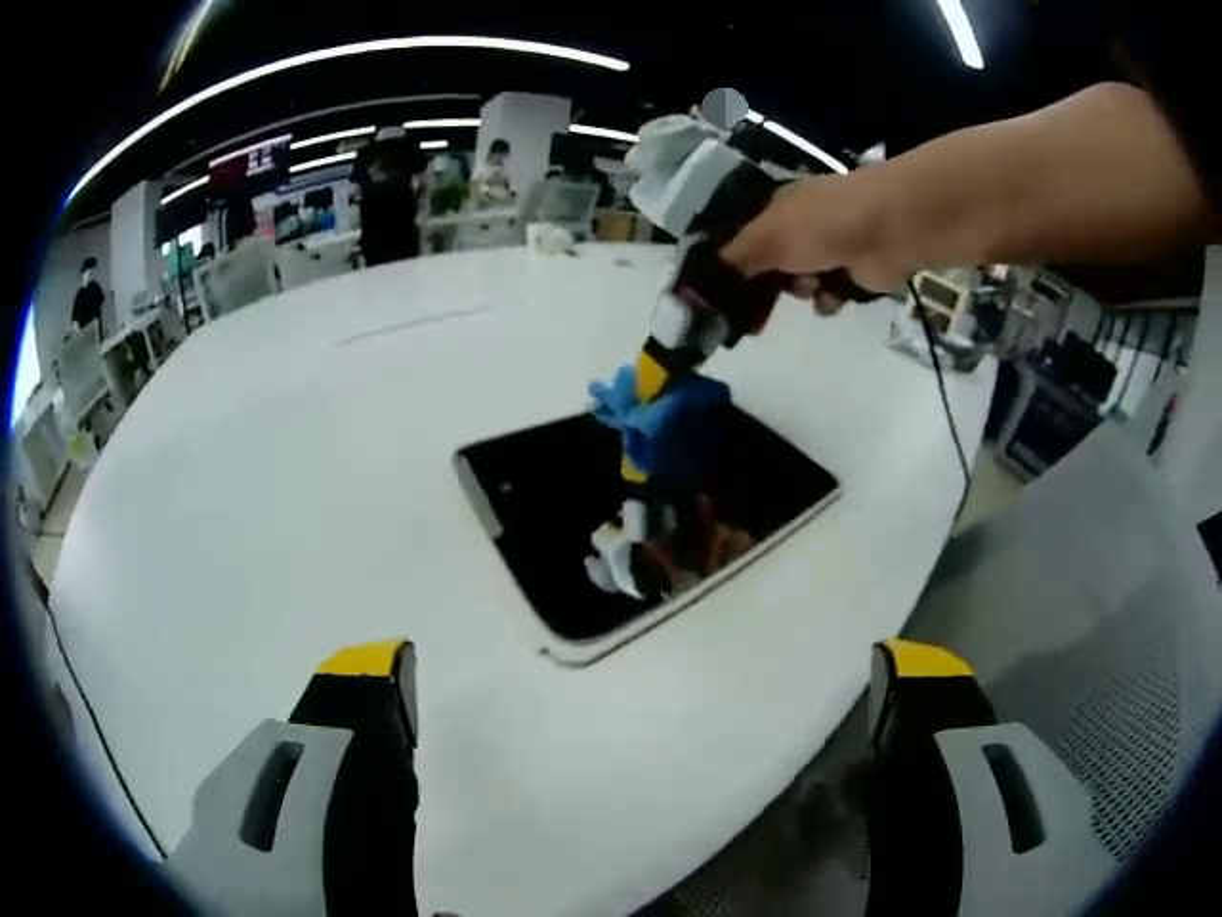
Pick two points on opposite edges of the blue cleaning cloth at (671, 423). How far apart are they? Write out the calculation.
True span ≈ 9.0 cm
Endpoints: (593, 414), (715, 429)
Span in pixels = √((715 - 593)² + (429 - 414)²) = 123 px
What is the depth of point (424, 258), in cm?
86.4
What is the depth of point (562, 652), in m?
0.158
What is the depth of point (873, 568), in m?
0.217
